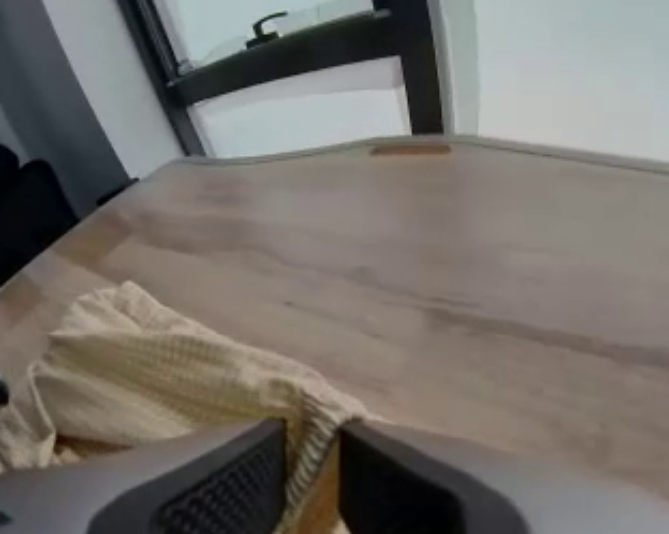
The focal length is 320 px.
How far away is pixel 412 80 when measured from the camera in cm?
63.5

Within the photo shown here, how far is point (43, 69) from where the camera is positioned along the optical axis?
792 mm

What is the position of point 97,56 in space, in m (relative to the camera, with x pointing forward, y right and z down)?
(0.772, -0.757, -0.685)

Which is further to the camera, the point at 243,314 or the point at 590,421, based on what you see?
the point at 243,314

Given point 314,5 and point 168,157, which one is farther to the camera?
point 168,157

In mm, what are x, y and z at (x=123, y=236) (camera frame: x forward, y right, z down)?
(486, -361, -51)

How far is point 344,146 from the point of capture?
52.5cm

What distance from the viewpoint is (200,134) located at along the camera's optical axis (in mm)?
1148

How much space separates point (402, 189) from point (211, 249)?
23.8cm

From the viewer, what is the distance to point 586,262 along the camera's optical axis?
222mm

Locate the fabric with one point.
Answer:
(142, 363)

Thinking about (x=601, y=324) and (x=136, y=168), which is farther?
(x=136, y=168)

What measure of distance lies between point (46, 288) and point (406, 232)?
1.858 ft

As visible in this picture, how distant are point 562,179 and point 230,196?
0.45 m

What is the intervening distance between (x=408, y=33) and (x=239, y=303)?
24.95 inches

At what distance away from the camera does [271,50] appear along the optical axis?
763 mm

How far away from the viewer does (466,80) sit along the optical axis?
0.66m

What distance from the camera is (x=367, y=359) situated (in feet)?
0.69
